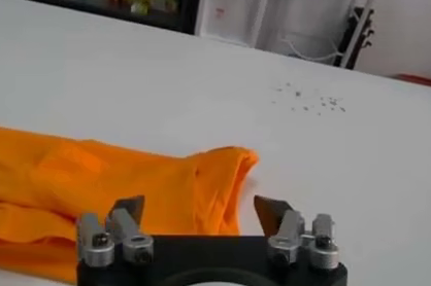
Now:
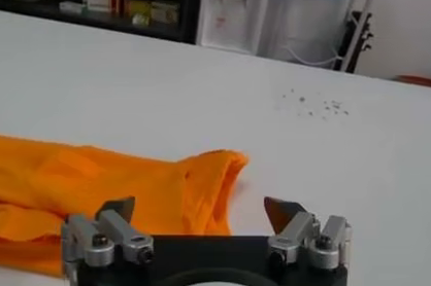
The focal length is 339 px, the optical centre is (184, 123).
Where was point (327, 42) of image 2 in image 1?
[327, 38]
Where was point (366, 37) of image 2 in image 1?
[367, 34]
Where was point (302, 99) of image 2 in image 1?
[298, 93]
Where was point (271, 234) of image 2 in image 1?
[263, 233]
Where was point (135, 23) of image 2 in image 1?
[134, 11]
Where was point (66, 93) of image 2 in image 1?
[52, 79]
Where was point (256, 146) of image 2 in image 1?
[247, 141]
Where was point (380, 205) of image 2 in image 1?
[373, 206]
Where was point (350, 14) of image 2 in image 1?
[352, 10]
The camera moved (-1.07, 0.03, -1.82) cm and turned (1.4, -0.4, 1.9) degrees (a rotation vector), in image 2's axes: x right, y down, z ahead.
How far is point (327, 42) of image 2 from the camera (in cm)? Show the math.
Same point in image 1: (327, 38)
Lens distortion: small
Without the rotation = (327, 38) rotated by (-1.4, 0.4, -1.9) degrees = (326, 42)
Parallax in x = 326 − 327 = -1 px, too small to triangulate
Estimated depth ≈ 189.8 cm
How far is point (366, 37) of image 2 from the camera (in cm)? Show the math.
Same point in image 1: (367, 34)
Lens distortion: small
Without the rotation = (367, 34) rotated by (-1.4, 0.4, -1.9) degrees = (366, 36)
Parallax in y = 36 − 37 = -1 px, too small to triangulate
Estimated depth ≈ 169.8 cm
